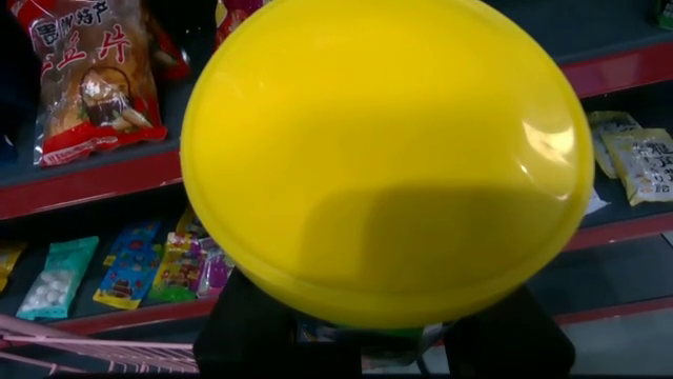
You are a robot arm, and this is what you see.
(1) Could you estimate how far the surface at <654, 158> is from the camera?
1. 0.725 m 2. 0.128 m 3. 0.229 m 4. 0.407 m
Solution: 1. 0.725 m
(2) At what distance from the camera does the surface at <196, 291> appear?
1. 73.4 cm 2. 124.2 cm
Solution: 1. 73.4 cm
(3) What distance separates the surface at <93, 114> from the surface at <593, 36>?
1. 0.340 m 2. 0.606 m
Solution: 2. 0.606 m
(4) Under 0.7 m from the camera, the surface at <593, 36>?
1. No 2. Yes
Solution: 2. Yes
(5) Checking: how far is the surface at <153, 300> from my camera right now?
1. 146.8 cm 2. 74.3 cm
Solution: 2. 74.3 cm
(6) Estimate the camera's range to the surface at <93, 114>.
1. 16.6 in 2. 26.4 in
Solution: 1. 16.6 in
